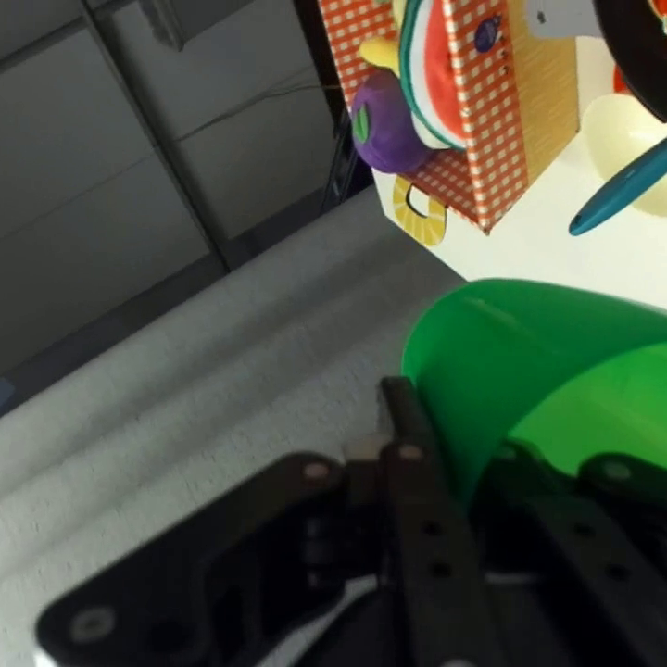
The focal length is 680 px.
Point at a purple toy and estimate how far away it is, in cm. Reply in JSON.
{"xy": [392, 134], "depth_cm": 52.1}
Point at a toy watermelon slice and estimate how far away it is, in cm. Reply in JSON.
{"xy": [436, 74], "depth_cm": 41.5}
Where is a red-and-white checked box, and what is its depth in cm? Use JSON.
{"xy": [498, 153], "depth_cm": 44.0}
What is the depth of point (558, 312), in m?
0.14
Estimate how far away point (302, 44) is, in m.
2.91
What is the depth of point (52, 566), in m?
1.36
